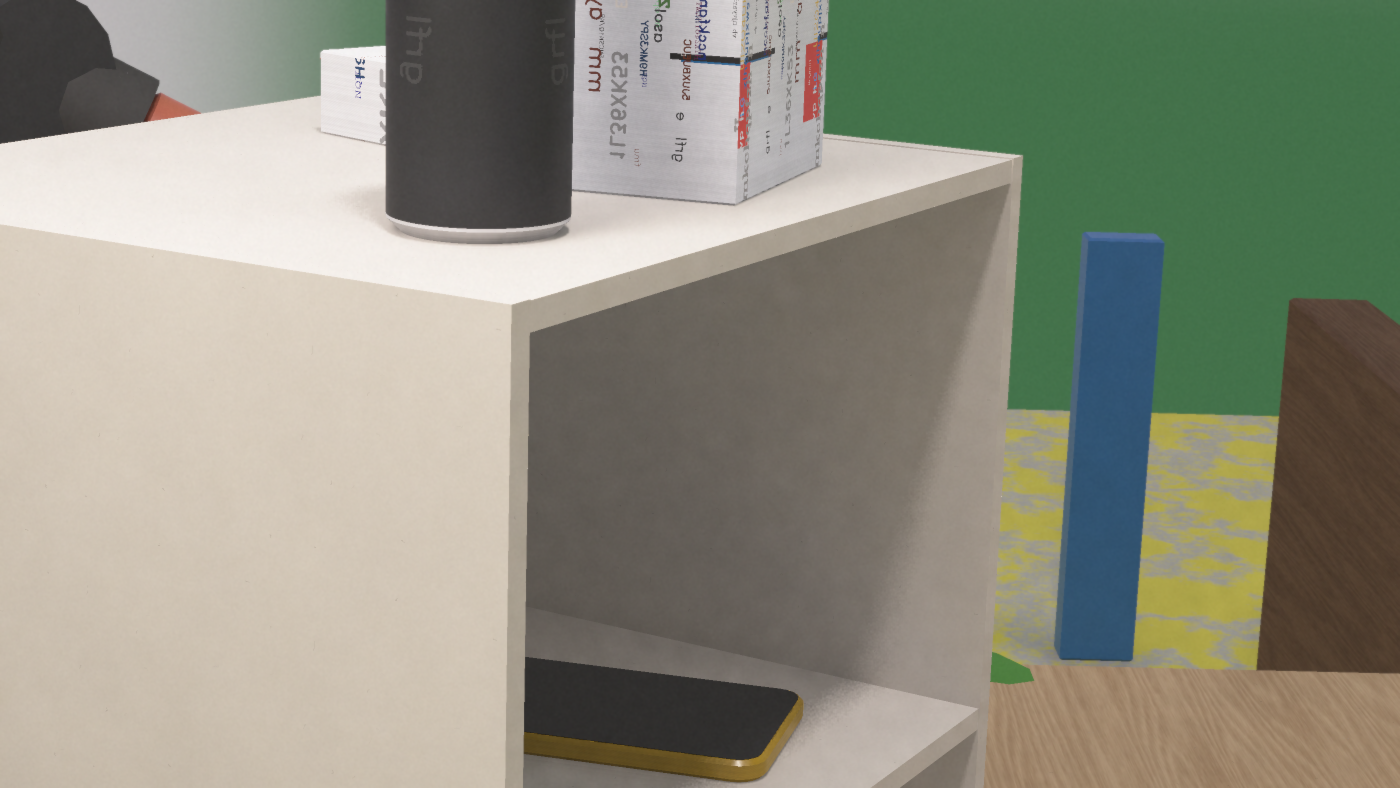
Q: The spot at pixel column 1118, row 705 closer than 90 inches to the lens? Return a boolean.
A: True
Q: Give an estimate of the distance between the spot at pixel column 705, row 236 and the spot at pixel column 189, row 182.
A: 6.9 inches
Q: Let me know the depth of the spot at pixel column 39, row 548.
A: 28.6 inches
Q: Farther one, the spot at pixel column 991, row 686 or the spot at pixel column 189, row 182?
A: The spot at pixel column 991, row 686
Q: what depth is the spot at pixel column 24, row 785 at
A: 29.5 inches
